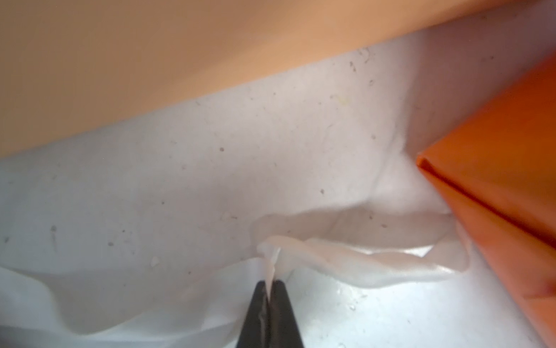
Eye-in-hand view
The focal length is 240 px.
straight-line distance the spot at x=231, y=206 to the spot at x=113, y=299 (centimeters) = 6.1
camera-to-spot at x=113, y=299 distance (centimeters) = 10.0
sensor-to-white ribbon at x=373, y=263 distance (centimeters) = 9.8
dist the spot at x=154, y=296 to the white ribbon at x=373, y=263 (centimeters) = 8.9
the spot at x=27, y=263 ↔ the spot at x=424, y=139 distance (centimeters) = 16.5
